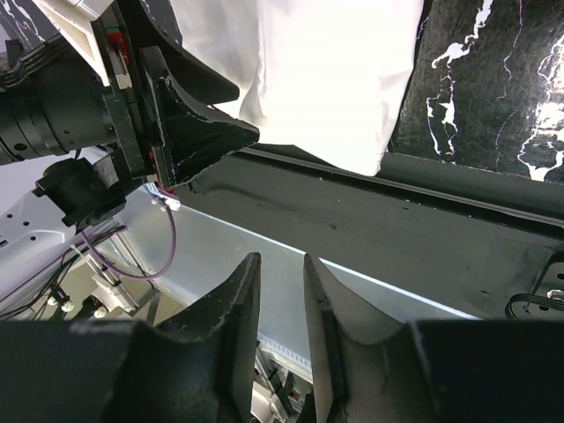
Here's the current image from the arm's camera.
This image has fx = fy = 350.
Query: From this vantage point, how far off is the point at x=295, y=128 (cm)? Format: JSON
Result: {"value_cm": 28.9}
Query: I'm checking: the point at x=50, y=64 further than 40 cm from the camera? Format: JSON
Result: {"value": false}
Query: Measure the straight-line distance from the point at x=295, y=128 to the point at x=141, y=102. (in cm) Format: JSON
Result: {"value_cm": 13.2}
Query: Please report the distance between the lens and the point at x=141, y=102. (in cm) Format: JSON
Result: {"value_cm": 19.2}
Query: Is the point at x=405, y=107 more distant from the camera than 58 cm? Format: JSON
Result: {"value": false}
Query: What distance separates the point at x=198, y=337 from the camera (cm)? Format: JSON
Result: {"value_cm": 6.0}
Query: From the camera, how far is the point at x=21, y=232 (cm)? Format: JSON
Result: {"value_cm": 38.5}
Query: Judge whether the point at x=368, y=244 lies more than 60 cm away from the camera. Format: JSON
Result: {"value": false}
